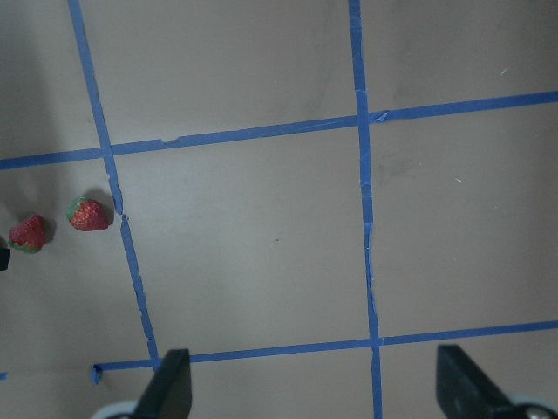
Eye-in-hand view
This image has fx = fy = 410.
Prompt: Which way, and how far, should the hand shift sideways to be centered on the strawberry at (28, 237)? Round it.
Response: left 10 in

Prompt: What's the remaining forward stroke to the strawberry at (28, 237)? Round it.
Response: about 9 in

